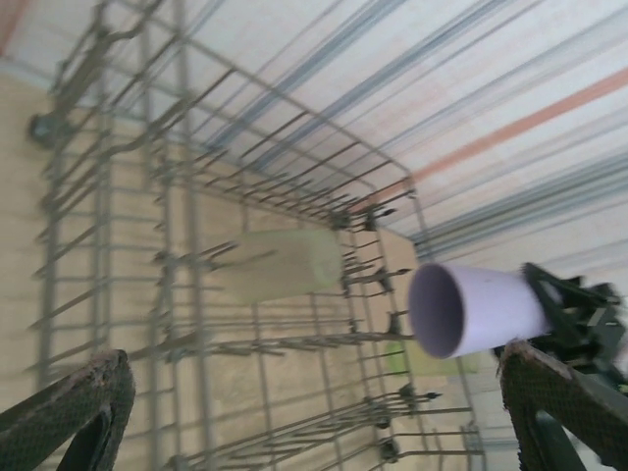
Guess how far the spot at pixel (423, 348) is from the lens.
~34.9cm
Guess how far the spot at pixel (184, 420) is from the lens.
~37.6cm
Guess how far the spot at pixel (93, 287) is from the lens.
~35.5cm
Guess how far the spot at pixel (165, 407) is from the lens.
~36.6cm
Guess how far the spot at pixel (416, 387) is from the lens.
~73.2cm
